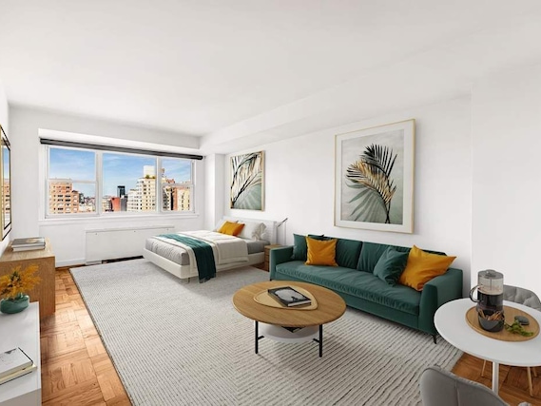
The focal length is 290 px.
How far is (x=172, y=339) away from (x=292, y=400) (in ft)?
4.26

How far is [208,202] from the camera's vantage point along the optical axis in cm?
713

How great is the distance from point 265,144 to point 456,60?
3.62 meters

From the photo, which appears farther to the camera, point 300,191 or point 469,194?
point 300,191

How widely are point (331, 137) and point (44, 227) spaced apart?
5.25 m

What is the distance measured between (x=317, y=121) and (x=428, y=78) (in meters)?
1.56

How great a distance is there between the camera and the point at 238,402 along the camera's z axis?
1904mm

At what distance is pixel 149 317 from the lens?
3.18 meters

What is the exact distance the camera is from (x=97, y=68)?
118 inches

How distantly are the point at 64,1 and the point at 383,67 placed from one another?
2785 mm

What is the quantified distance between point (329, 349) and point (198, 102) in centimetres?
344

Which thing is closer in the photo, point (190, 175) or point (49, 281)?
point (49, 281)

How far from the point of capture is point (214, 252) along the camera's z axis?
463 cm

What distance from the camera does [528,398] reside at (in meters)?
1.99

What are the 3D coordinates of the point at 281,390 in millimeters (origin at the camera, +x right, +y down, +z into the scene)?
(78, 1302, 2034)

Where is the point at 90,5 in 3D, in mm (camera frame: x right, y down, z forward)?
(-1256, -1382, 2010)

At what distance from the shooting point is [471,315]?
172 centimetres

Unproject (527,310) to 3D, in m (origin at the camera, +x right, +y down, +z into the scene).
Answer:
(1.56, 0.65, 1.82)

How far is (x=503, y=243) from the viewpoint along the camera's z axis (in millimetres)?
2636

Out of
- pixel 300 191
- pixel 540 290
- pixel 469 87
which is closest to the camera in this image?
pixel 540 290

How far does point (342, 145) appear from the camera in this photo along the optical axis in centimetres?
434

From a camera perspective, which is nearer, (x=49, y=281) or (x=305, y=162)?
(x=49, y=281)

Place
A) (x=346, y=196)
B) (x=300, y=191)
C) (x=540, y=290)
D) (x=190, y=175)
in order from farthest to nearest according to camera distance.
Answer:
1. (x=190, y=175)
2. (x=300, y=191)
3. (x=346, y=196)
4. (x=540, y=290)
